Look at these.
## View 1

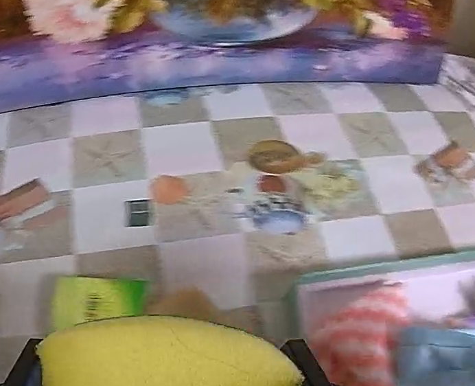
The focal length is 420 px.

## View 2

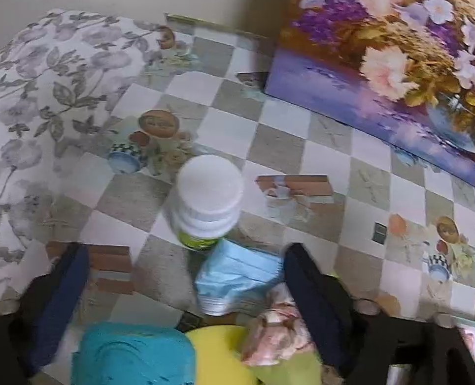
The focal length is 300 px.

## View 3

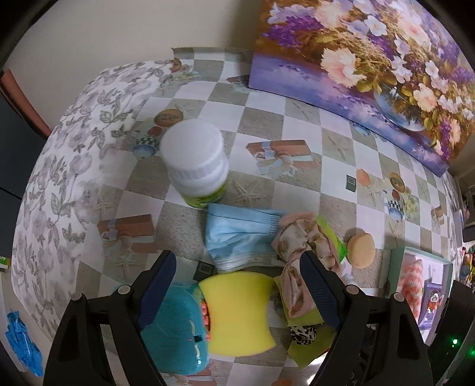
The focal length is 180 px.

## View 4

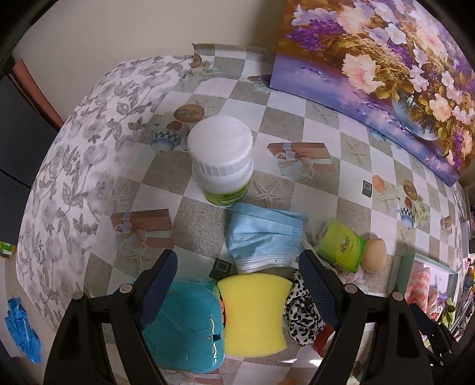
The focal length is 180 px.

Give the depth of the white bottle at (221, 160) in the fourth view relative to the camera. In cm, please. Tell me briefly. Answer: Looks like 12.5 cm.
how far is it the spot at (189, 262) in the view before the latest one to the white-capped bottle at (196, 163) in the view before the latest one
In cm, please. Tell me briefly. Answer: It's about 12.6 cm.
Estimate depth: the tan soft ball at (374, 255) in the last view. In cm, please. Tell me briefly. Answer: 18.6 cm from the camera.
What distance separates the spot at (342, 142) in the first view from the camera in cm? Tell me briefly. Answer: Looks like 41.0 cm.
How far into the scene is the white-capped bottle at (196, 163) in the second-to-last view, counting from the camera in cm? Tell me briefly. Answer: It's 12.5 cm away.
